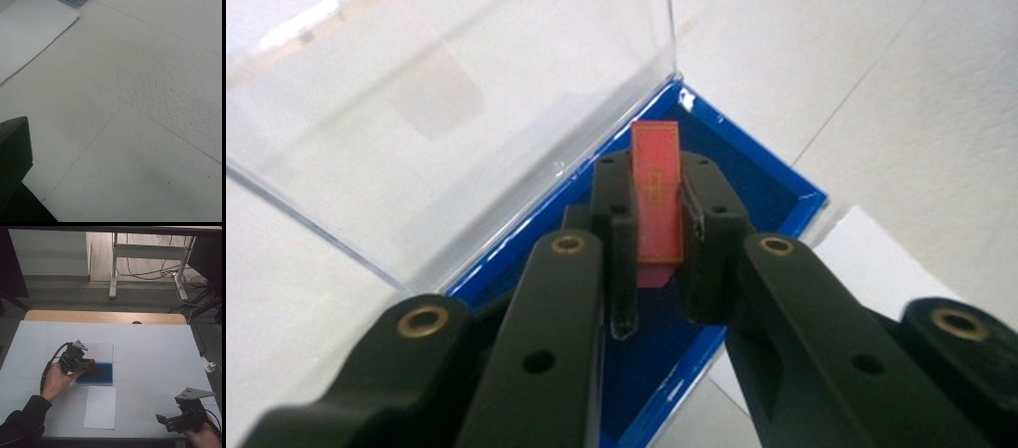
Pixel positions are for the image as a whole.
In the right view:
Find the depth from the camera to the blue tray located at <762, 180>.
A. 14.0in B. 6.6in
B.
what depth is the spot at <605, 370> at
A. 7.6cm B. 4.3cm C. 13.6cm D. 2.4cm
C.
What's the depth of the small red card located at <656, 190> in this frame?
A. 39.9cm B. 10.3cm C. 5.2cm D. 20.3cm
B.
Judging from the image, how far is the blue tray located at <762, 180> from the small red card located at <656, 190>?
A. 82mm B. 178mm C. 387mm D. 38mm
A.
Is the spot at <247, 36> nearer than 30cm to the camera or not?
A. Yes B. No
A.
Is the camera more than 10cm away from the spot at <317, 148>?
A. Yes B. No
A.
